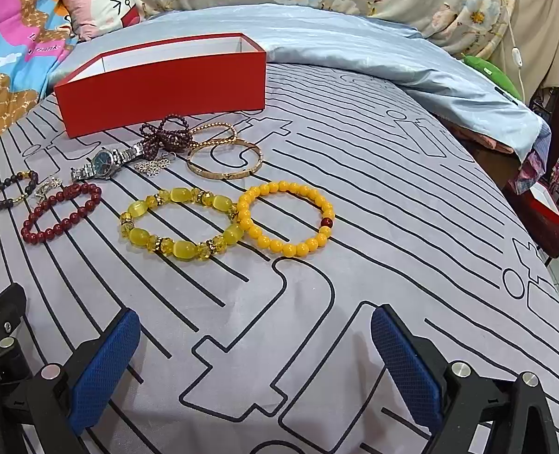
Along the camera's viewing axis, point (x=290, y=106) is 305 mm out.
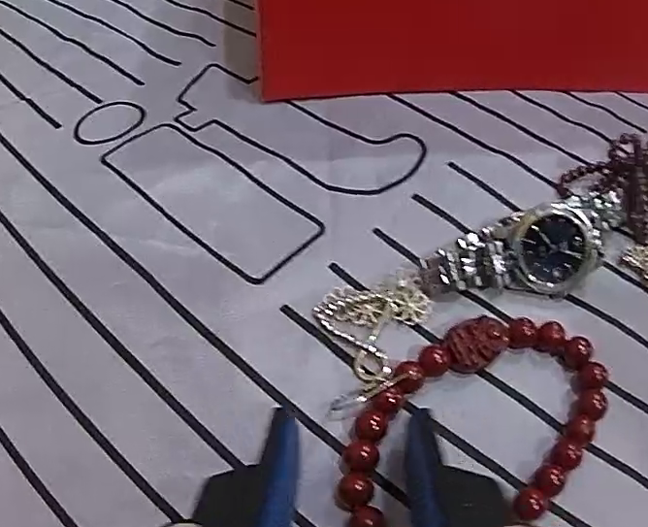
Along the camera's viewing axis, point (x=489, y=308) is 153 mm out.
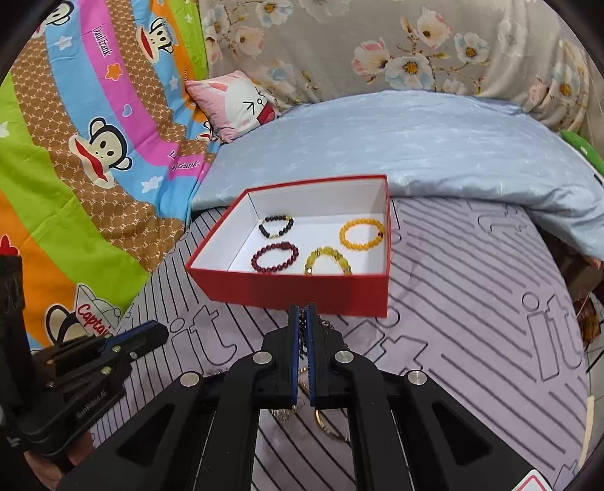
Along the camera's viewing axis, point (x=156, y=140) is 565 mm out.
